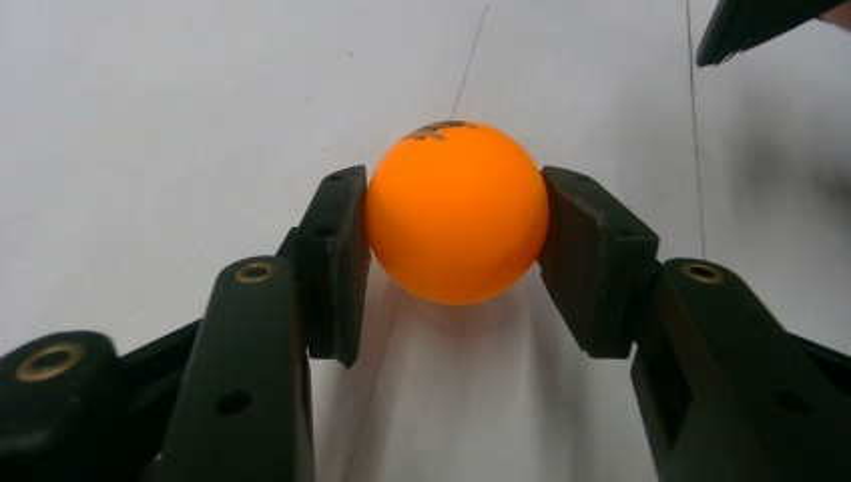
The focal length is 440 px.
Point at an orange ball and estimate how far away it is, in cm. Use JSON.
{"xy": [456, 193], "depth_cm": 7.5}
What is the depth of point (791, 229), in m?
0.156
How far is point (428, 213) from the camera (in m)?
0.076
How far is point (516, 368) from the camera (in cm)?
11.8
